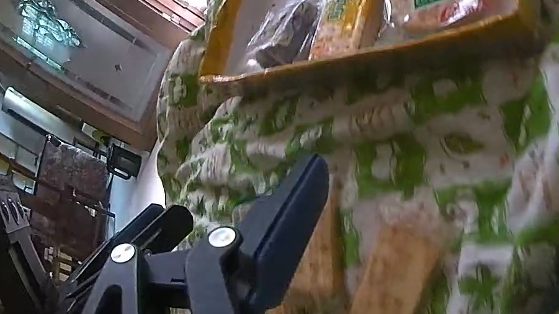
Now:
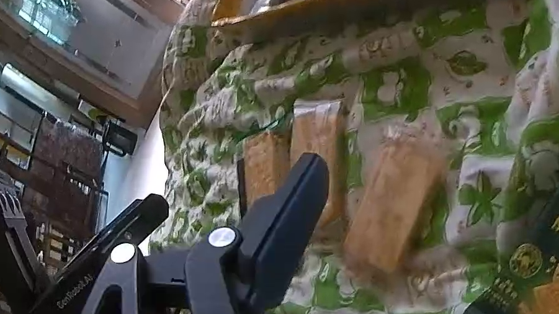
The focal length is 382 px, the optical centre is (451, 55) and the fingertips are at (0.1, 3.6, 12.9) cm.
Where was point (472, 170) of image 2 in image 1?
[471, 261]
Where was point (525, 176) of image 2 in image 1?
[521, 277]
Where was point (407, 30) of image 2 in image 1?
[398, 103]
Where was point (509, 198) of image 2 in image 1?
[506, 295]
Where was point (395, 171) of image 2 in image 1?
[393, 256]
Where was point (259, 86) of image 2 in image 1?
[251, 150]
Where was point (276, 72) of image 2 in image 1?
[268, 133]
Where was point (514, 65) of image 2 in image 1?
[513, 147]
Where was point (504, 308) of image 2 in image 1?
out of view
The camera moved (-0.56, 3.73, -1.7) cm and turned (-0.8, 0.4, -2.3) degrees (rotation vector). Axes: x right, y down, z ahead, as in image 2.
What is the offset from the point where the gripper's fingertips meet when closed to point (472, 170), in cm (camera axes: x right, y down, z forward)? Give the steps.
Same point in image 1: (471, 261)
Lens distortion: too large to triangulate
Depth ≈ 17.5 cm
Right of the camera ≈ 1.0 cm
Down from the camera ≈ 5.5 cm
Offset = (right, down, depth) - fingertips = (1.0, 5.5, 17.5) - (0.1, 3.6, 12.9) = (0.9, 1.9, 4.6) cm
Between the fingers? no
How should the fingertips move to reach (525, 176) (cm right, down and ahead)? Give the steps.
Same point in image 1: (521, 277)
Lens distortion: too large to triangulate
Depth ≈ 14.9 cm
Right of the camera ≈ 3.1 cm
Down from the camera ≈ 5.0 cm
Offset = (right, down, depth) - fingertips = (3.1, 5.0, 14.9) - (0.1, 3.6, 12.9) = (3.0, 1.4, 2.0) cm
Between the fingers? no
